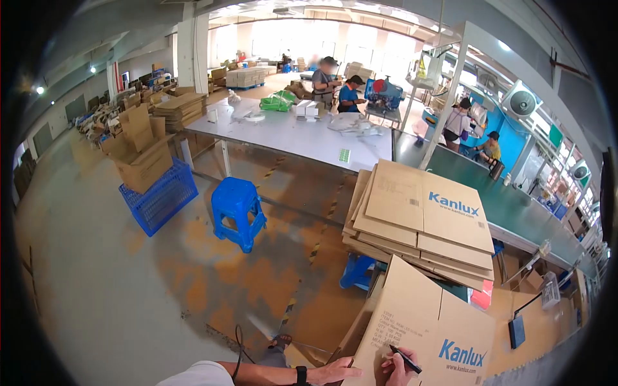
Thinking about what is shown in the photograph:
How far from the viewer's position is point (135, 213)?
1364 mm

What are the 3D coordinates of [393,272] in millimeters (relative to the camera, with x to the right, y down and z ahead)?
(254, 241, 568)

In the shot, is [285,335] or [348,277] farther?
[348,277]

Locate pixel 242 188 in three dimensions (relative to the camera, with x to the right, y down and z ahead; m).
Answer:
(-0.548, -0.068, 1.429)

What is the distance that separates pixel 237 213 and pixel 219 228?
280 millimetres

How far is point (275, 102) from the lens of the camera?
6.954ft

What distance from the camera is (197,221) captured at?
171.9cm

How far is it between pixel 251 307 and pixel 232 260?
0.444 meters

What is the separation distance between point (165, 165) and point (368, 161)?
1.942 meters

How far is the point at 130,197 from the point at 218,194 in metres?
1.123

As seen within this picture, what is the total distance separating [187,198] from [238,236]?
94.3cm

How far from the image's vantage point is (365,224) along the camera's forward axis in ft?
2.696

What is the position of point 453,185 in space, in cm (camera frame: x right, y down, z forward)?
(88.5, -7.2, 103.6)

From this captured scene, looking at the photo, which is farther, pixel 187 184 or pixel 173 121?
pixel 187 184

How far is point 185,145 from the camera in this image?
6.615ft

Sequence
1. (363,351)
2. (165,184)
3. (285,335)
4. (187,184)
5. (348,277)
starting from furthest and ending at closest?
(187,184) > (165,184) > (348,277) > (285,335) > (363,351)

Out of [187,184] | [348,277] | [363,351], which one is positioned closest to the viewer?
[363,351]

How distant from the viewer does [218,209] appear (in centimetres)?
140.6

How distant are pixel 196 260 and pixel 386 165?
1657 millimetres

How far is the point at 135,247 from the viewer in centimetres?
128.8

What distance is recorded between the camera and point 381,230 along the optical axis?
2.621 ft

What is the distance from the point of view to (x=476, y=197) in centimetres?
98.6
